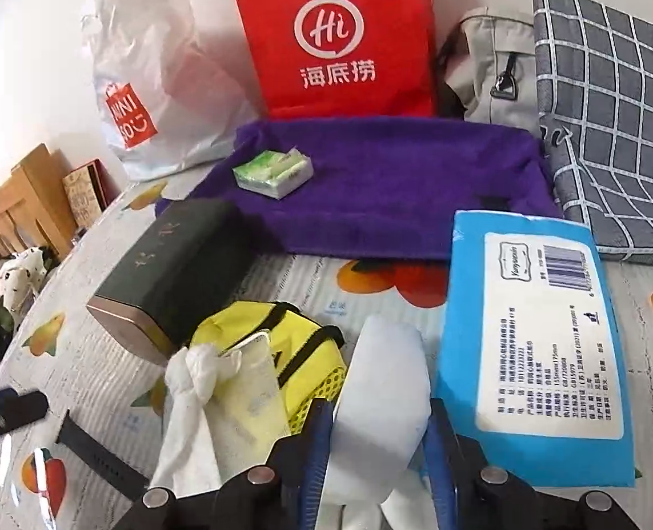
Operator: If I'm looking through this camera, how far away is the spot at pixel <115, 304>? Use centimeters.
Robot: Approximately 20.5 centimeters.
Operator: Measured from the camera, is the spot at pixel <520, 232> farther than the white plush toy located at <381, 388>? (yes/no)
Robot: yes
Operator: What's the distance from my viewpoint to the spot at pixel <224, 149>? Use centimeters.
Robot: It's 47.0 centimeters away.
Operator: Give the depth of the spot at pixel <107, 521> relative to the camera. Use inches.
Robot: About 6.1 inches.
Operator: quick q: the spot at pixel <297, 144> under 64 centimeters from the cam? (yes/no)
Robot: yes
